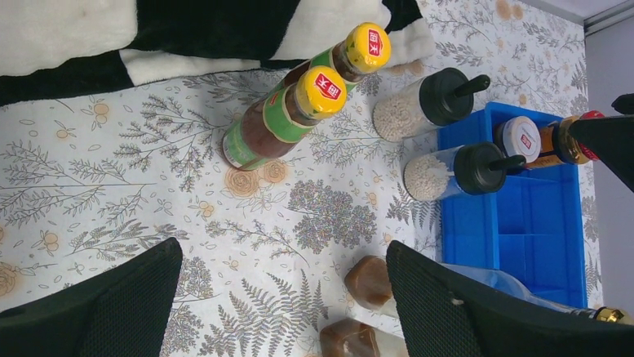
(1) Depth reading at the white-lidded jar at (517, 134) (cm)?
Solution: Roughly 44.1 centimetres.
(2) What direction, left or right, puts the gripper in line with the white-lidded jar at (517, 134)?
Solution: Right.
